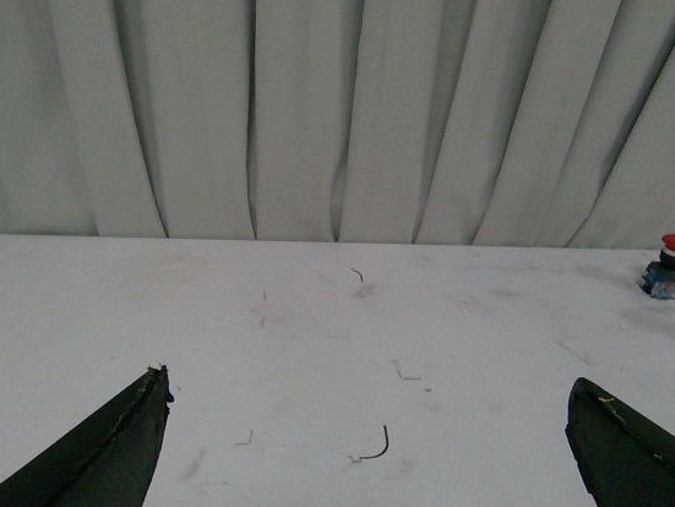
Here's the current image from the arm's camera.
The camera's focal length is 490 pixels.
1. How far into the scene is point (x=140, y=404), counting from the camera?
3.3in
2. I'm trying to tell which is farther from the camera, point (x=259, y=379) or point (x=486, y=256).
point (x=486, y=256)
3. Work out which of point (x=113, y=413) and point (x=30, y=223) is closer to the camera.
point (x=113, y=413)
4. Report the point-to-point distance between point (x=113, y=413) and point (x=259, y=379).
15.3in
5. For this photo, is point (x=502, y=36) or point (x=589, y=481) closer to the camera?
point (x=589, y=481)
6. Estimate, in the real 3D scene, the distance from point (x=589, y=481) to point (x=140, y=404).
3.3in
